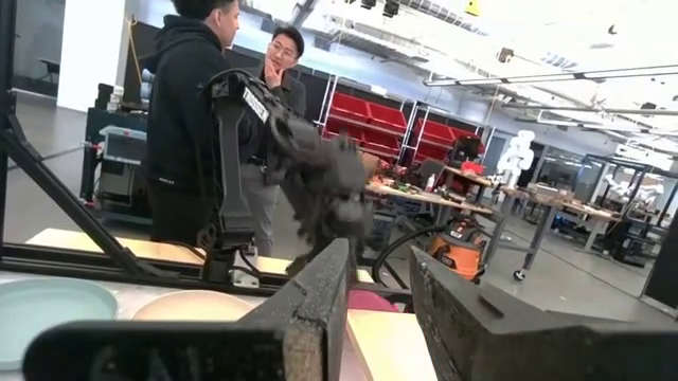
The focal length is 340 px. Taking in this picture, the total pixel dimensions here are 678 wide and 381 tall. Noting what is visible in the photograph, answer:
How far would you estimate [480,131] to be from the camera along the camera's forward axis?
15.900ft

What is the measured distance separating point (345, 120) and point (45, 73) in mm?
3996

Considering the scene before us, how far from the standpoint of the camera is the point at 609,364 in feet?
0.116

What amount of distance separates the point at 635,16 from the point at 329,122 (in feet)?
10.584

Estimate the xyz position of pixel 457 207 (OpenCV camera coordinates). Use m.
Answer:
(1.163, 0.154, 3.409)

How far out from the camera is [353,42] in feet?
15.605

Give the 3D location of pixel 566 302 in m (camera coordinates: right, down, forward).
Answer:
(2.200, 1.069, 3.302)

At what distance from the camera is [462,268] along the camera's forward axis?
2.983 meters

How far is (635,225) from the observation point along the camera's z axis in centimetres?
477.5

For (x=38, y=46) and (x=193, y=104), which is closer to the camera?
(x=193, y=104)

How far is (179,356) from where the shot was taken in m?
0.036

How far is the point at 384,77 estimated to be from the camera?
486.4 cm

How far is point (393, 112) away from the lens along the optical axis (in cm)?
439.0

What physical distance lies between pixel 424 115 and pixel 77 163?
404.1cm

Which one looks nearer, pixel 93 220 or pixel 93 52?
pixel 93 220

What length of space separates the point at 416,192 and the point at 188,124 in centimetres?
269.2

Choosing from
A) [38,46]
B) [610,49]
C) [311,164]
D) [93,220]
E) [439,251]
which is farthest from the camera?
[38,46]

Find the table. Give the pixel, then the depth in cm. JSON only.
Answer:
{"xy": [373, 341], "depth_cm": 38.9}
